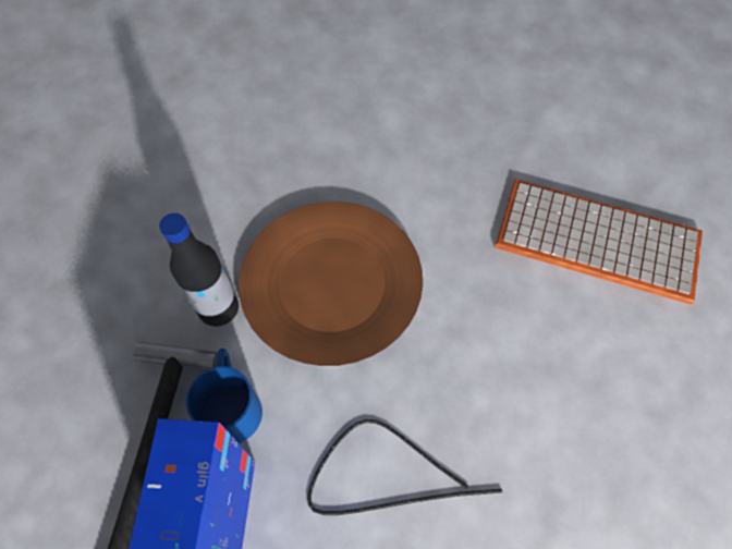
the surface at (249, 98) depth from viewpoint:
1110 mm
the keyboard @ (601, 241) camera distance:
951 mm
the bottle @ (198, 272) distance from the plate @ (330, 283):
218 mm
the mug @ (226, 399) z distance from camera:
863 mm
